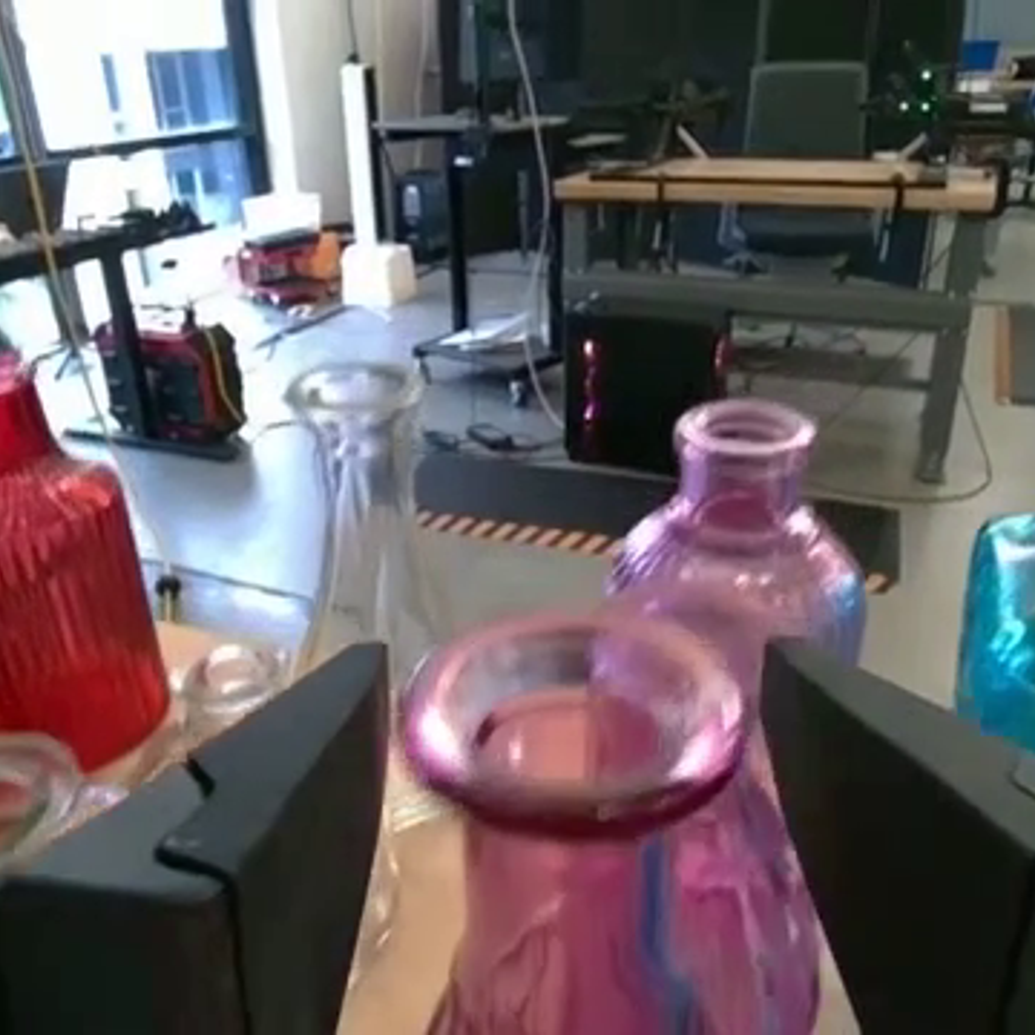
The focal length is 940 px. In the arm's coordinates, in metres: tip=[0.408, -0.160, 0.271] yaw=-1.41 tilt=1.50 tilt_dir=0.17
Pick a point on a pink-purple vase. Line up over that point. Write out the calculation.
Pink-purple vase: pixel (579, 717)
Spot straight below the gripper: (584, 677)
Gap right in the picture: about -0.002 m
Gap up in the picture: about -0.012 m
Picture right, in the arm's axes = (cos(yaw), sin(yaw)) = (cos(-1.41), sin(-1.41)) = (0.160, -0.987)
Picture up, in the arm's axes = (-sin(yaw), cos(yaw)) = (0.987, 0.160)
Move = gap right * picture right + gap up * picture up = -0.002 * (0.160, -0.987) + (-0.012) * (0.987, 0.160) = (-0.012, 0.000) m
New position = tip + move = (0.408, -0.160) + (-0.012, 0.000) = (0.396, -0.160) m
Length of the move = sqrt((-0.012)^2 + 0.000^2) = 0.012 m
Lined up to begin with (within 0.02 m)? 0.012 < 0.02, so yes
